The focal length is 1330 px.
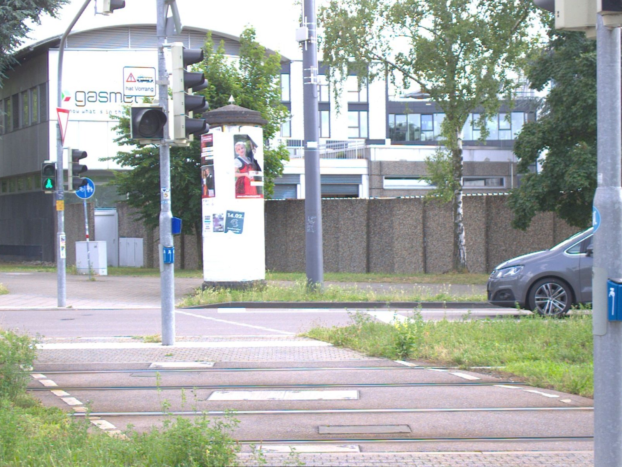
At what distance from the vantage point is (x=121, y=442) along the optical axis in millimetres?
8634

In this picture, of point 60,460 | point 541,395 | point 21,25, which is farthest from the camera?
point 21,25

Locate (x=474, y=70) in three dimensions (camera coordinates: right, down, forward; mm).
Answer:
(4261, -4208, 34756)

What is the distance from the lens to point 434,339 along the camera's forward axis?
50.5ft

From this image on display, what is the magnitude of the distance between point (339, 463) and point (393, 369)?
572 cm

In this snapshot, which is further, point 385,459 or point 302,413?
point 302,413

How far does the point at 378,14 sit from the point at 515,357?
73.2 ft

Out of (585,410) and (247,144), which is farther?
(247,144)

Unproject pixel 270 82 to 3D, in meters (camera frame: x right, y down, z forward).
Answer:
(-1.29, -4.79, 42.45)

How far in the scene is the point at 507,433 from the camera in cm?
938

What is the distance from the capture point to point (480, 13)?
112ft

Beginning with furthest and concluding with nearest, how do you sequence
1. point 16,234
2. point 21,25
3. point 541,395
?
point 16,234
point 21,25
point 541,395

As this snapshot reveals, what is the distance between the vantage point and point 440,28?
3619 cm

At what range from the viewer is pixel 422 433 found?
30.8 feet

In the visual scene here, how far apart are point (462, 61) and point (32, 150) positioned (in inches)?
1022

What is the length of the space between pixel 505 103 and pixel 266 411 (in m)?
24.9

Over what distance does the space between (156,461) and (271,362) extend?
6.60 m

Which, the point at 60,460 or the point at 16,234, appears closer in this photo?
the point at 60,460

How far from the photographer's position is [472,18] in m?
34.3

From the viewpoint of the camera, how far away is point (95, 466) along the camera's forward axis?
729cm

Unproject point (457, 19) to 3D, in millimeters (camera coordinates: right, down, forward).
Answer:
(3861, -5607, 35238)

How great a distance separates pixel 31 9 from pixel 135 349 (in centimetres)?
3782

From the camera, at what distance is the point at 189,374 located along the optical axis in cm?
1334
